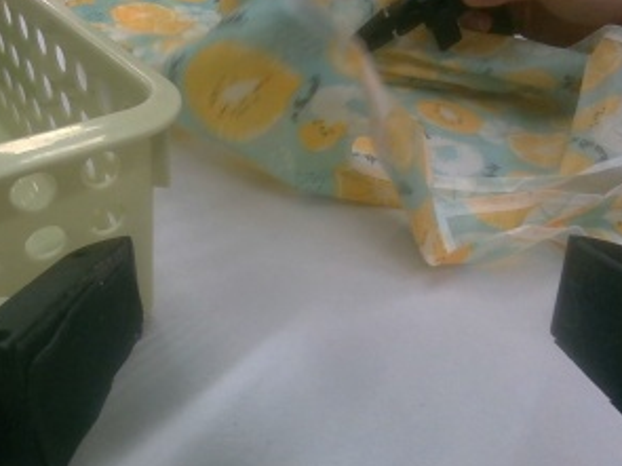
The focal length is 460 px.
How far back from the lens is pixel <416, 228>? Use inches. 7.9 in
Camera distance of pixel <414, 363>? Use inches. 6.5 in
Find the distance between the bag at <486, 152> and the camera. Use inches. 11.0 in
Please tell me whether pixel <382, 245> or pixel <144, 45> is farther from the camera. pixel <144, 45>
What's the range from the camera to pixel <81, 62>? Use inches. 5.3 in
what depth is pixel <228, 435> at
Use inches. 5.3 in
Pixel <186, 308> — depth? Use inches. 6.5 in
